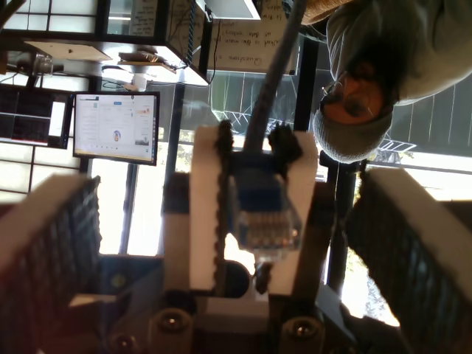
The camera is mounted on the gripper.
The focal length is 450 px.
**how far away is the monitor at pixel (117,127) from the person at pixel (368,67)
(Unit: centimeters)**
About 129 centimeters

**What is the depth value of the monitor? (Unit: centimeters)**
About 210 centimeters

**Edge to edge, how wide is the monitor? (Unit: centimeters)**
About 32 centimeters

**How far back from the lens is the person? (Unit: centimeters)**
About 115 centimeters

